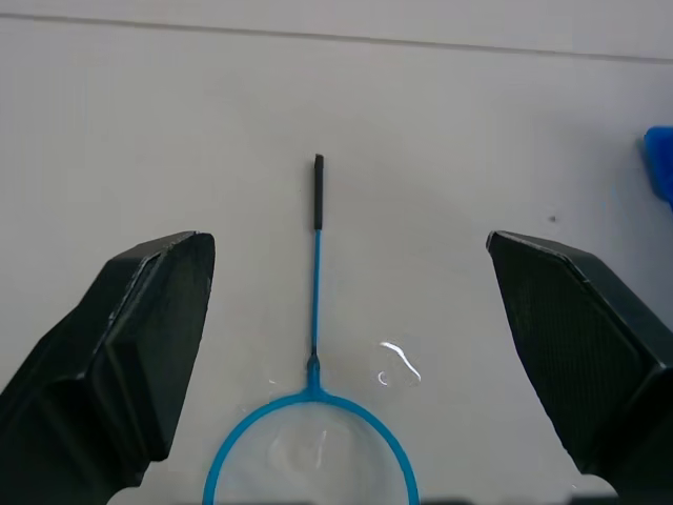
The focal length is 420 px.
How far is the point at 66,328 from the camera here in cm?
6.0

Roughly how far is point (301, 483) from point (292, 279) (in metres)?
0.08

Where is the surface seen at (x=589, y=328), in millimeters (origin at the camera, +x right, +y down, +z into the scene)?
(41, 12, 65)

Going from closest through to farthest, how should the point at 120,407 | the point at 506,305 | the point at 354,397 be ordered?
the point at 120,407
the point at 506,305
the point at 354,397

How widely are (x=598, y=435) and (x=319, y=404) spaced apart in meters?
0.11

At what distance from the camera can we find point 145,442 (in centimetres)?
6.7

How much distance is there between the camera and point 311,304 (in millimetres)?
170

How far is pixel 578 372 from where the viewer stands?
0.221 feet

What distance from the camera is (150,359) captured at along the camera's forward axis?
0.210 ft

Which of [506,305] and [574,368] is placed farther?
[506,305]

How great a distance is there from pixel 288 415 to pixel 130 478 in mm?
94

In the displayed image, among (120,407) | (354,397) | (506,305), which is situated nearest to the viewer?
(120,407)

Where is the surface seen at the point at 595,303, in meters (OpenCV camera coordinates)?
(0.042, 0.008, 0.064)

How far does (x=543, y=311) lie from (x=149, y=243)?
78 millimetres

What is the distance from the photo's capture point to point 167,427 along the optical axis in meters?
0.07

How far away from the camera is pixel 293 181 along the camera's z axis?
19.9cm

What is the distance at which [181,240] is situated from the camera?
8.2 centimetres

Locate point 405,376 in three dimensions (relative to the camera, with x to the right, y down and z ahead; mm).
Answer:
(28, 45, 155)

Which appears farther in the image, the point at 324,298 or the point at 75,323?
the point at 324,298

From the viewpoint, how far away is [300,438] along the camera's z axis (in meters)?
0.15

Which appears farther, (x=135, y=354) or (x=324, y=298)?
(x=324, y=298)

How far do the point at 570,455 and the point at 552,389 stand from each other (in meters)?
0.01
